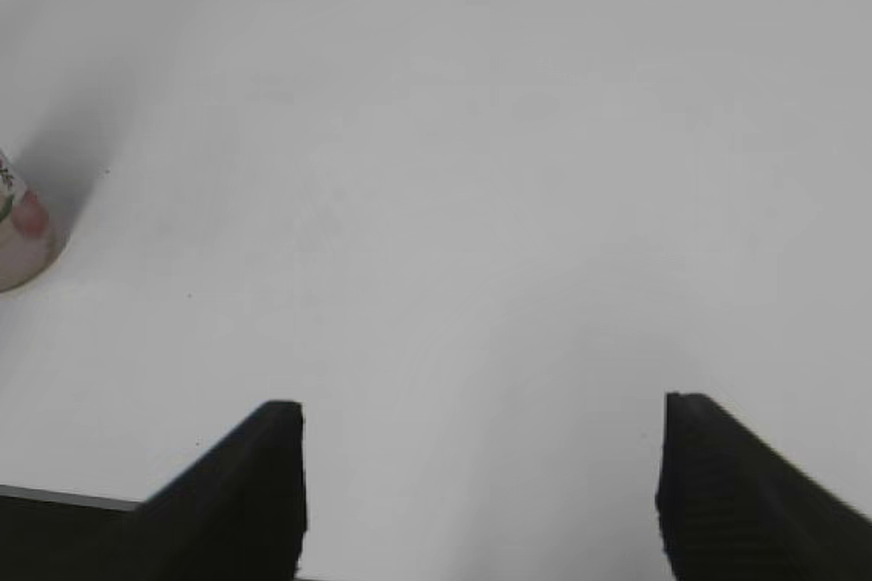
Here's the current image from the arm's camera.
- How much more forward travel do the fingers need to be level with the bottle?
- 27.4 centimeters
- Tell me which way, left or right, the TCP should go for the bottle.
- left
